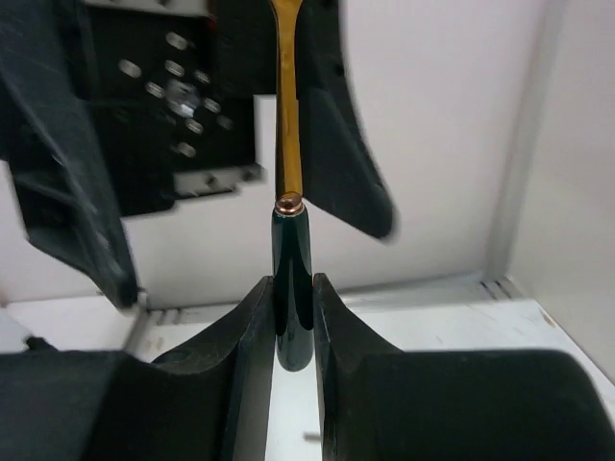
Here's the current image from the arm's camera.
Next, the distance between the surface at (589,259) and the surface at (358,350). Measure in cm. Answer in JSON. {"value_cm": 62.3}
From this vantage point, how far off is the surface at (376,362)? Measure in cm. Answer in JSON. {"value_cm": 3.3}
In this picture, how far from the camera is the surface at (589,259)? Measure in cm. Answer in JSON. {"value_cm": 55.2}
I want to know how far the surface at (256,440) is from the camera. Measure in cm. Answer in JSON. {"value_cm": 8.8}
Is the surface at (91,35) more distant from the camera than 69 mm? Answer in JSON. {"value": true}
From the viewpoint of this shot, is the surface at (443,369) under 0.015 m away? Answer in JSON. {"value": false}
